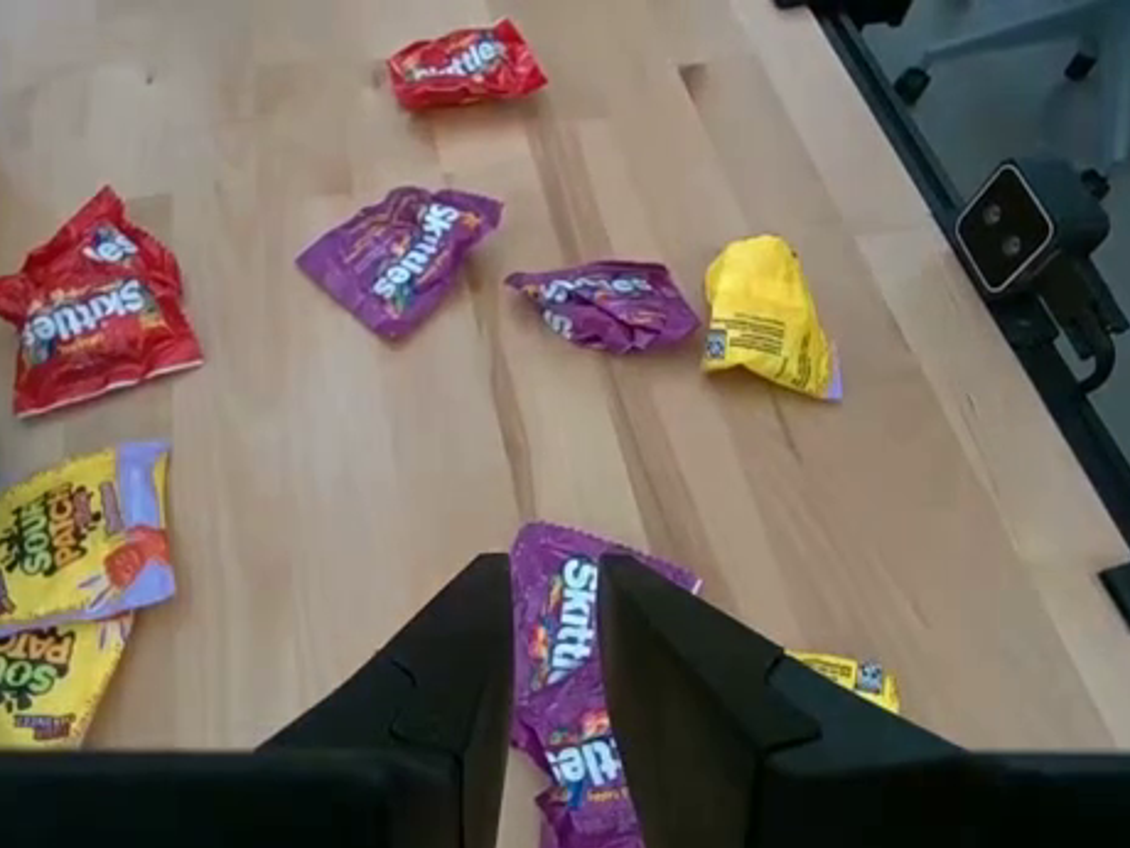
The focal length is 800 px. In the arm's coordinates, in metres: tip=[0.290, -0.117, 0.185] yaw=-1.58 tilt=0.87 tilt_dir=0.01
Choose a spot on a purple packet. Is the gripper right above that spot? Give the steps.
Purple packet: at (386, 259)
Going straight down, the gripper lands at: (537, 774)
Offset right in the image: about -0.066 m
Offset up in the image: about 0.226 m
Image right, in the arm's axes = (cos(yaw), sin(yaw)) = (cos(-1.58), sin(-1.58)) = (-0.009, -1.000)
Image up, in the arm's axes = (-sin(yaw), cos(yaw)) = (1.000, -0.009)
Move = offset right * image right + offset up * image up = -0.066 * (-0.009, -1.000) + 0.226 * (1.000, -0.009) = (0.227, 0.064) m
Goal = tip + move = (0.290, -0.117) + (0.227, 0.064) = (0.517, -0.053) m
Length of the move = sqrt(0.227^2 + 0.064^2) = 0.236 m
Lined up (within 0.02 m)? 0.236 >= 0.02, so no
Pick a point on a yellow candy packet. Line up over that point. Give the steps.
Yellow candy packet: at (765, 330)
Going straight down, the gripper lands at: (537, 774)
Offset right in the image: about 0.098 m
Offset up in the image: about 0.171 m
Image right, in the arm's axes = (cos(yaw), sin(yaw)) = (cos(-1.58), sin(-1.58)) = (-0.009, -1.000)
Image up, in the arm's axes = (-sin(yaw), cos(yaw)) = (1.000, -0.009)
Move = offset right * image right + offset up * image up = 0.098 * (-0.009, -1.000) + 0.171 * (1.000, -0.009) = (0.170, -0.100) m
Goal = tip + move = (0.290, -0.117) + (0.170, -0.100) = (0.460, -0.217) m
Length of the move = sqrt(0.170^2 + (-0.100)^2) = 0.197 m
Already lined up (within 0.02 m)? 0.197 >= 0.02, so no
